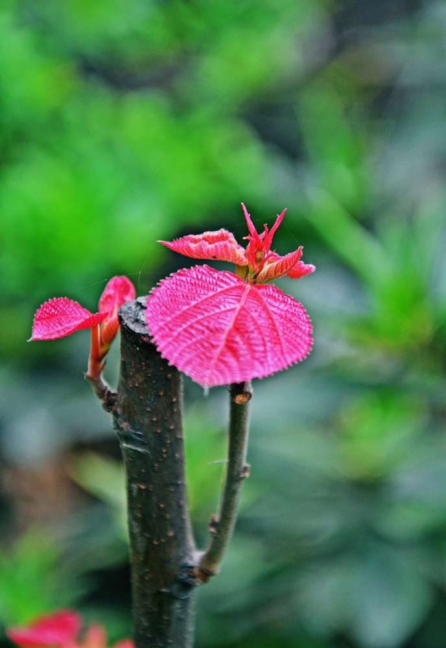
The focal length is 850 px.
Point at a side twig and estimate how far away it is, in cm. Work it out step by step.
Location: (231, 481)
Edge pixels: (212, 575), (247, 384)
Span in the image = √((247 − 212)² + (575 − 384)²) = 194 px
Physical span ≈ 6.7 cm
Depth = focal length × physical span / span in the image = 850 × 6.7 / 194 = 29.4 cm
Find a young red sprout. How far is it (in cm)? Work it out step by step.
Location: (231, 309)
Edge pixels: (164, 357), (301, 256)
Span in the image = √((301 − 164)² + (357 − 256)²) = 170 px
Physical span ≈ 5.2 cm
Depth = focal length × physical span / span in the image = 850 × 5.2 / 170 = 26.0 cm
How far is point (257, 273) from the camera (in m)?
0.277
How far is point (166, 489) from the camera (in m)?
0.313
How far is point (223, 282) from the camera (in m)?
0.266
